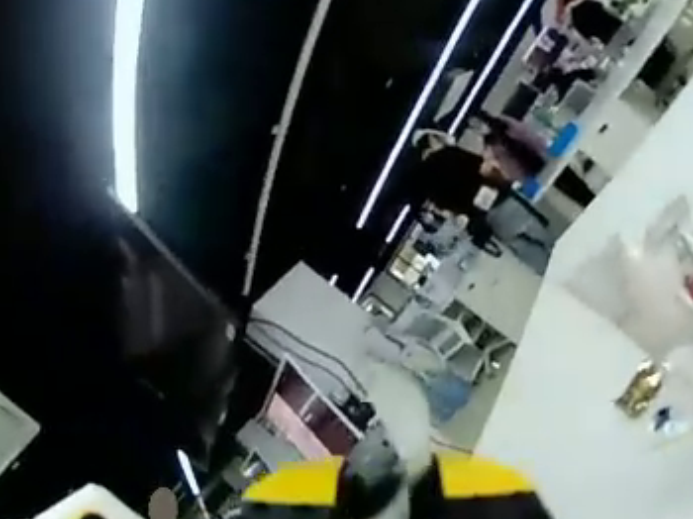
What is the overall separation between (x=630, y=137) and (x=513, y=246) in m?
1.027

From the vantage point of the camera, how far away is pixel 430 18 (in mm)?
3565

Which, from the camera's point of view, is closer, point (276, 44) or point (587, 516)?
point (587, 516)

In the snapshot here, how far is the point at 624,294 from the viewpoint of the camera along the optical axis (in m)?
0.206

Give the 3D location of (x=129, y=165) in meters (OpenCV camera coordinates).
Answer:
(-1.098, -0.474, 1.854)

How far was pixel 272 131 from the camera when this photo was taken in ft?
10.453

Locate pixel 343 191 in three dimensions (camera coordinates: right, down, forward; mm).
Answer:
(-42, -828, 4998)

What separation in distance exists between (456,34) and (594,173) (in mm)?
2209

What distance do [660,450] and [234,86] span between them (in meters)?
2.867

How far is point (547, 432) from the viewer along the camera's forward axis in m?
0.470

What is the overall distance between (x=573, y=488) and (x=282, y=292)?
15.976 feet

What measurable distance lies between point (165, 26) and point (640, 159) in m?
2.223

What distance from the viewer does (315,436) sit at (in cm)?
79.4

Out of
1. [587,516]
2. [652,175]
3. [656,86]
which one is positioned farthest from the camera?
[656,86]

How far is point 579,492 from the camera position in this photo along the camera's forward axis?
31.8cm

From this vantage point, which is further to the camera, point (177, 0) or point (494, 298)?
point (494, 298)

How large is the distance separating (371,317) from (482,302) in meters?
2.043

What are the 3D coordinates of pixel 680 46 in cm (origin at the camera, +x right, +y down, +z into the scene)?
(224.4, -152.5, 188.7)

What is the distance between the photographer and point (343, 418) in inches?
26.67

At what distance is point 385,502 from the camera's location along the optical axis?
3.66 inches

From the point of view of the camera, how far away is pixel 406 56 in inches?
150.37

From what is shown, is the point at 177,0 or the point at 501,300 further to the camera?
the point at 501,300

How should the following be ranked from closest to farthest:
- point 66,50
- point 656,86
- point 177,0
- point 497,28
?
point 66,50, point 177,0, point 656,86, point 497,28
